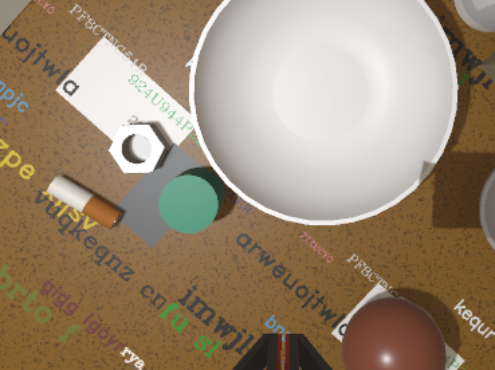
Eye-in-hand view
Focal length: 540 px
**Needed: the hand-frame displacement taking the fingertips to the bowl at column 323, row 90.
1: left by 1 in / down by 2 in / forward by 9 in
2: right by 1 in / up by 2 in / forward by 9 in
3: left by 1 in / up by 2 in / forward by 9 in
4: right by 1 in / down by 2 in / forward by 9 in**
2

**What side-to-side motion aligns the claw with the surface at column 471, row 363?
1: right by 5 in
2: left by 5 in**
1

**Which way in the onboard image, up or down, gets the tool pointing at the nut?
1: down
2: up**
2

**Would the gripper have to move left or right to meet the ball at column 393, row 341?
1: left
2: right**
2

**How much lateral travel brings the tool tip in line with the battery?
1: right by 5 in
2: left by 5 in**
2

**Are my finger tips less than 5 in off from the cylinder?
1: Yes
2: No**
2

**What is the lateral distance, with direction, from the gripper tips to the nut?
1: right by 4 in
2: left by 4 in**
2

